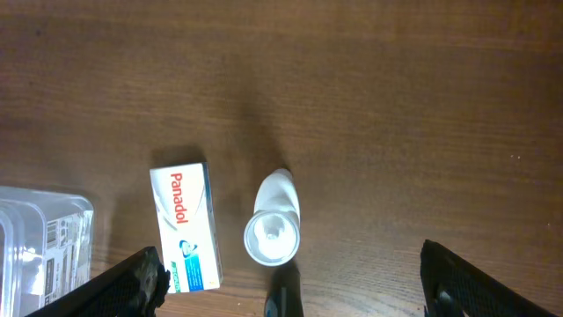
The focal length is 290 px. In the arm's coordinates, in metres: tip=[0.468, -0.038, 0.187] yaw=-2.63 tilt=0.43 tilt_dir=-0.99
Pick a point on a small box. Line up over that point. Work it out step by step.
Small box: at (180, 181)
Where the gripper would land: (282, 222)
Error right in the image: about -0.098 m
Error up in the image: about 0.011 m
Image right, in the arm's axes = (cos(yaw), sin(yaw)) = (cos(-2.63), sin(-2.63)) = (-0.872, -0.490)
Image up, in the arm's axes = (-sin(yaw), cos(yaw)) = (0.490, -0.872)
Move = error right * image right + error up * image up = -0.098 * (-0.872, -0.490) + 0.011 * (0.490, -0.872) = (0.091, 0.038) m
Target = tip + move = (0.468, -0.038) + (0.091, 0.038) = (0.559, 0.000) m
Distance to move = sqrt(0.091^2 + 0.038^2) = 0.099 m
Lined up before moving (within 0.02 m)? 0.099 >= 0.02, so no
